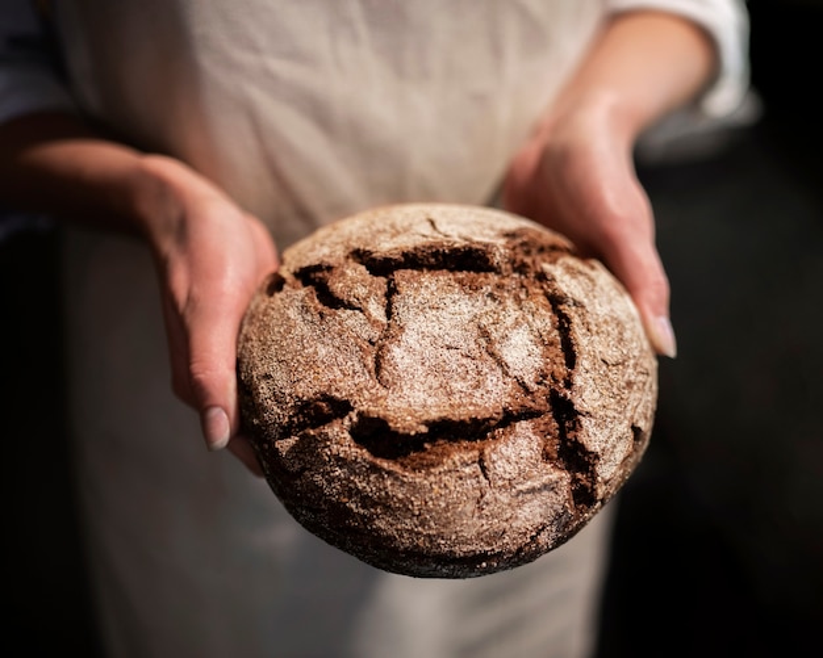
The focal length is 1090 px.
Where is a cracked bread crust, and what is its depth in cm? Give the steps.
Location: (443, 389)
Edges: (238, 361), (652, 413)
Size in pixels = √((652 - 238)² + (413 - 361)²) = 417 px
Actual size ≈ 21.0 cm
Distance = focal length × actual size / size in pixels = 1090 × 21.0 / 417 = 54.9 cm
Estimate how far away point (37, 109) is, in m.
0.68
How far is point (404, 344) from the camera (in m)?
0.55
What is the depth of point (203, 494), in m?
0.75
